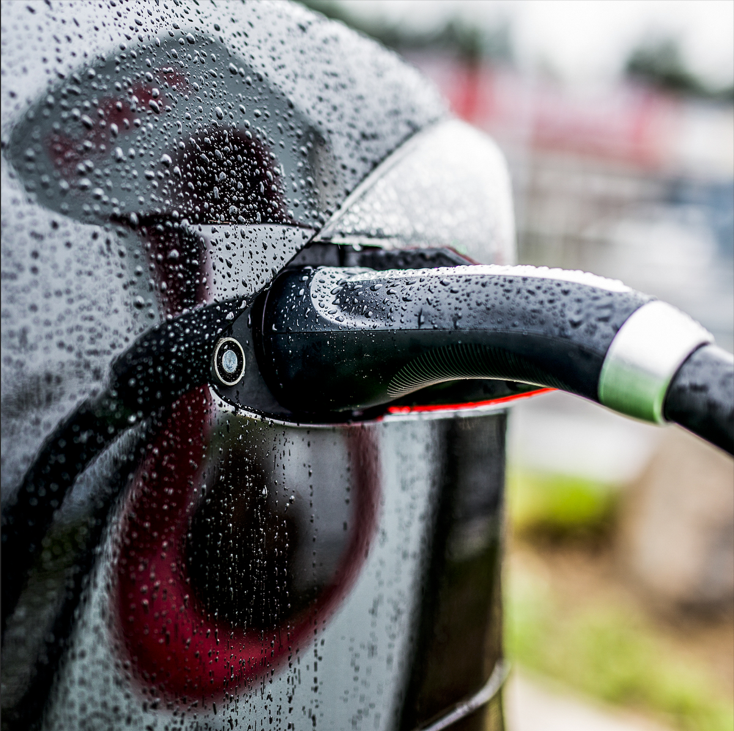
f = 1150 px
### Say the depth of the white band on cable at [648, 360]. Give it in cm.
~43.3 centimeters

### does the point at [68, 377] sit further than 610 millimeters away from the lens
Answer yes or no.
No

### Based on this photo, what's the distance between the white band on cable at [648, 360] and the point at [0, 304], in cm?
~25.4 centimeters

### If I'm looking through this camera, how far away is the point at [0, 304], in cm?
~45.6 centimeters

